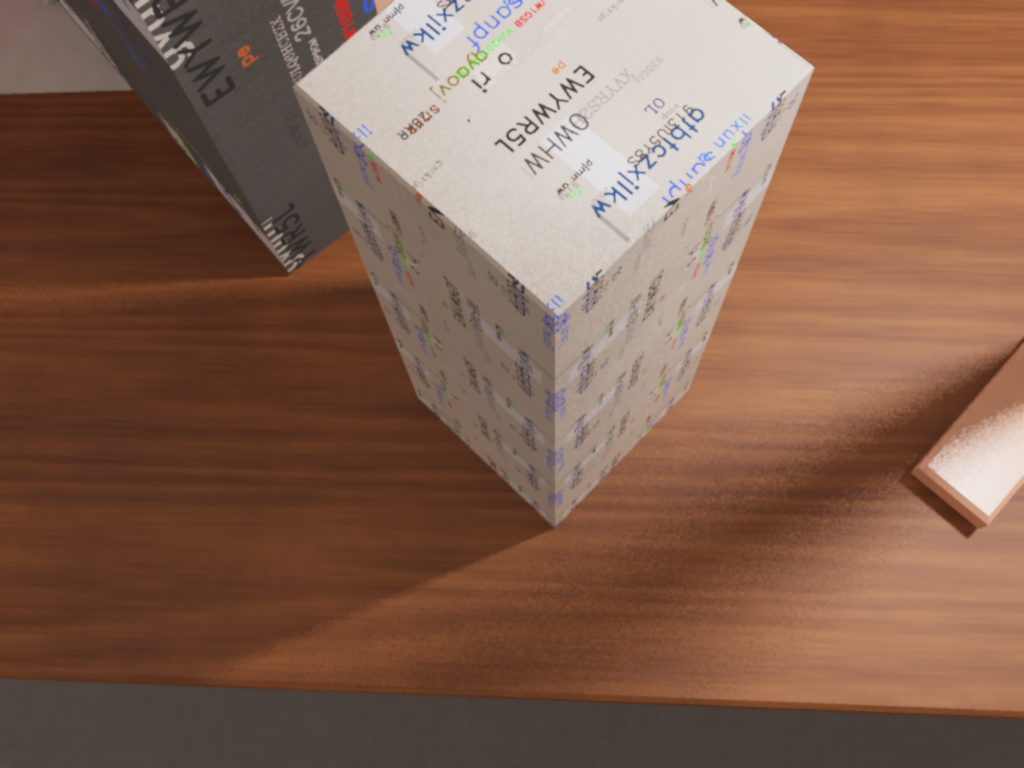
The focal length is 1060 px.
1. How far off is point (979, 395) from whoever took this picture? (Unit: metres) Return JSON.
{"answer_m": 0.385}
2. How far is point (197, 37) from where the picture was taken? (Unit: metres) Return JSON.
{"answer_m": 0.287}
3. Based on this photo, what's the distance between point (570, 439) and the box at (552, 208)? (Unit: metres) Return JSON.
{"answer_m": 0.100}
